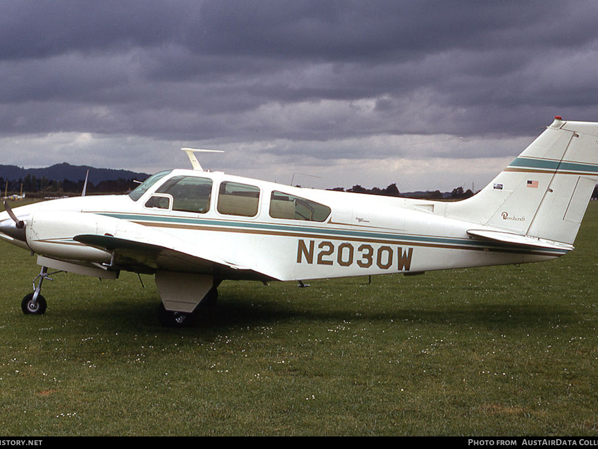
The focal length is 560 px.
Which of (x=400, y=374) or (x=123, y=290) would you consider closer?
(x=400, y=374)

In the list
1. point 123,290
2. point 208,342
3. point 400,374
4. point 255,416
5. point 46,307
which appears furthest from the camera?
point 123,290

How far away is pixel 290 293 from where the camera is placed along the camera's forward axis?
12142 mm

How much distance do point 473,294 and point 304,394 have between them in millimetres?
7237

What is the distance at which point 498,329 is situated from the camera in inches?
342

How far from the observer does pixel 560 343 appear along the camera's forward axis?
782cm

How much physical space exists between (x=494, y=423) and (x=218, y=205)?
5.34 meters

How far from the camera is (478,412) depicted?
210 inches

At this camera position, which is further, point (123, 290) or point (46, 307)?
point (123, 290)

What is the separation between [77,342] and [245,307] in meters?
3.44

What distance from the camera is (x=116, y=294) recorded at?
38.6ft

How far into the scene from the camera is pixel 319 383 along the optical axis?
20.4 ft

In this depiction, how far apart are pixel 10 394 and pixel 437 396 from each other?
14.4 ft

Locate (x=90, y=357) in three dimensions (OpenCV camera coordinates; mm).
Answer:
(-2647, 1691, 7178)

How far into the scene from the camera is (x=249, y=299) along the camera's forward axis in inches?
449

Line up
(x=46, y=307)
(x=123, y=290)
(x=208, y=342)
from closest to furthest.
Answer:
(x=208, y=342) < (x=46, y=307) < (x=123, y=290)

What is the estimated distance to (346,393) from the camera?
5.90m

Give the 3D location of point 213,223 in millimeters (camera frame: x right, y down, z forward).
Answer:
(-1346, -8, 8929)

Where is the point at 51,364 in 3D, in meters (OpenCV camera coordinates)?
(-3.00, 1.70, 6.84)

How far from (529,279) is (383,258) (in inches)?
270

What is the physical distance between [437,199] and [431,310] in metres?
2.46

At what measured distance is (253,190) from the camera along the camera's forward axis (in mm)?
9090
